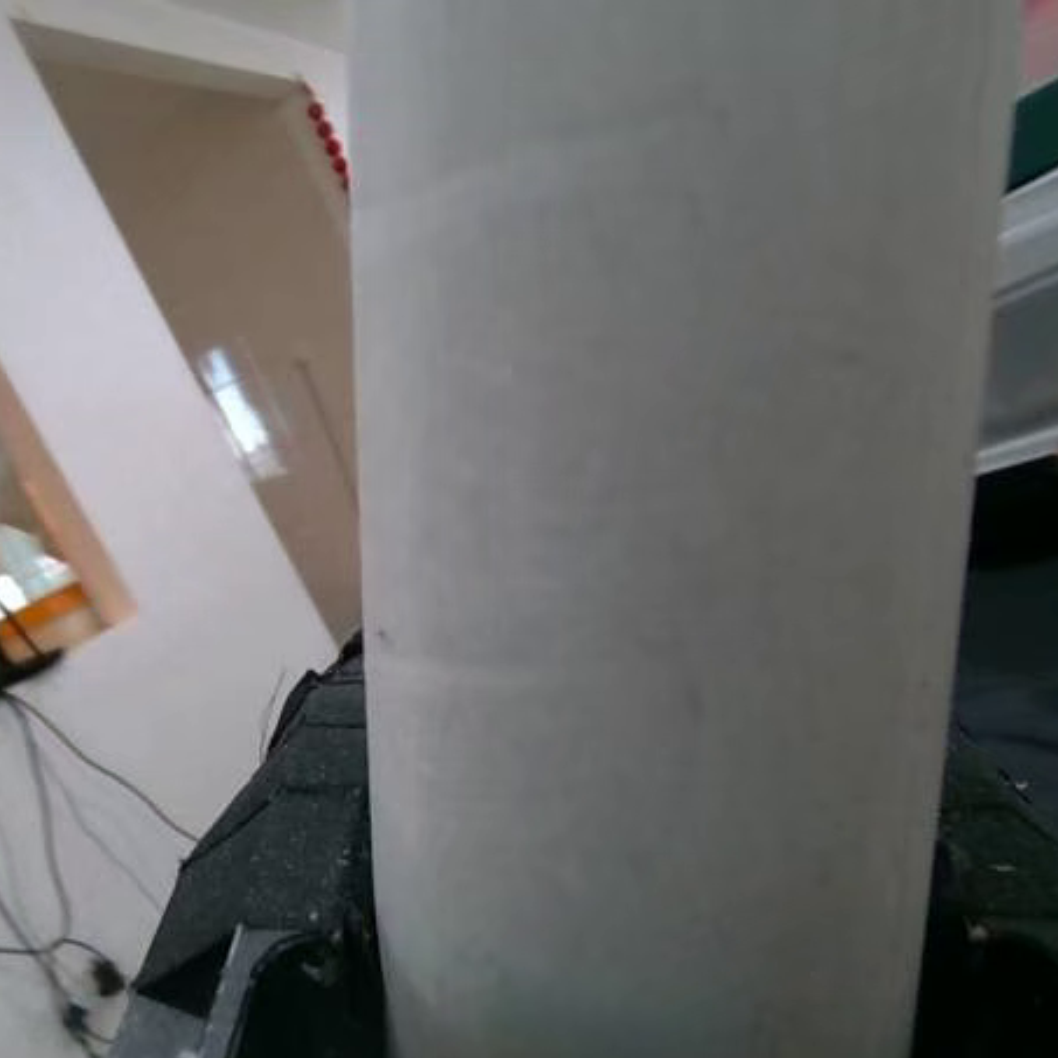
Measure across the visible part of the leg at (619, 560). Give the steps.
Real size: about 3.7 cm
Edge pixels: (365, 560), (965, 560)
Apparent size = 965 - 365 = 600 px
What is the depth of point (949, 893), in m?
0.061
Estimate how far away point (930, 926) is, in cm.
6.2
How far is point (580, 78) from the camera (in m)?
0.051
